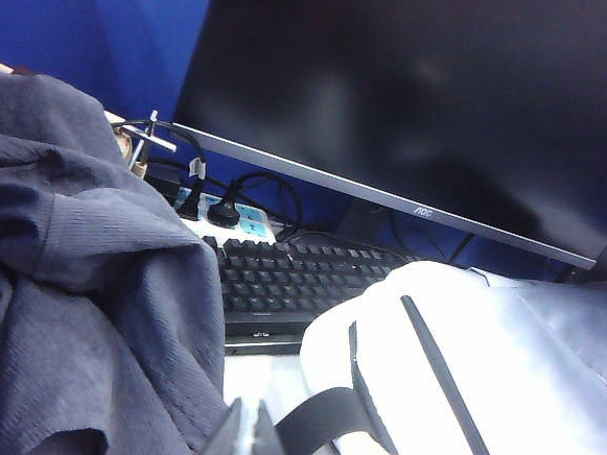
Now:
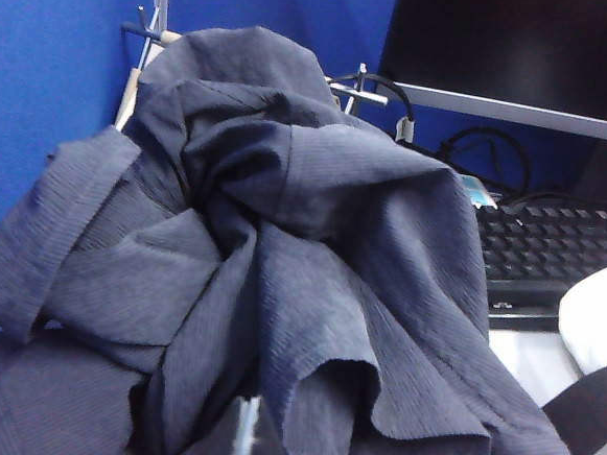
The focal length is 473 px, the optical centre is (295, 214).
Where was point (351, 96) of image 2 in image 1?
[142, 139]
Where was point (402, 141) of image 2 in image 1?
[195, 178]
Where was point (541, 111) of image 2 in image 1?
[310, 169]
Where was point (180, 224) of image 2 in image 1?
out of view
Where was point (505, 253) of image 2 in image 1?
[270, 287]
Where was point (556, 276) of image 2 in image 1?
[306, 308]
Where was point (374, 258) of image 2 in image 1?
[131, 314]
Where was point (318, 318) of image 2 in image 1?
[54, 389]
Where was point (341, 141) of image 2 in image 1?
[101, 215]
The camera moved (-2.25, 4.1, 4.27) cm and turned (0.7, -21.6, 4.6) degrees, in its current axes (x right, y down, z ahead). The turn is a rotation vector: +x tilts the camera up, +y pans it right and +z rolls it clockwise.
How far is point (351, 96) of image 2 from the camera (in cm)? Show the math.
In image 1: (142, 139)
Lens distortion: small
With the camera's turn undone = (142, 139) rotated by (-0.7, 21.6, -4.6) degrees = (320, 153)
Shift in y = 153 - 96 = 57 px
Pixels from centre = 153 - 214 = -61 px
Depth = (focal length · move down - pixels from centre · move ahead) / shift = (473 · 4.1 - (-61) · 4.27) / 57 = (1939.3 - (-260.47)) / 57 = 2199.77 / 57 = 38.6 cm
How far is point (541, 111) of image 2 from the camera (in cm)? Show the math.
In image 1: (310, 169)
Lens distortion: small
With the camera's turn undone = (310, 169) rotated by (-0.7, 21.6, -4.6) degrees = (496, 162)
Shift in y = 162 - 111 = 51 px
Pixels from centre = 162 - 214 = -52 px
Depth = (focal length · move down - pixels from centre · move ahead) / shift = (473 · 4.1 - (-52) · 4.27) / 51 = (1939.3 - (-222.04)) / 51 = 2161.34 / 51 = 42.4 cm
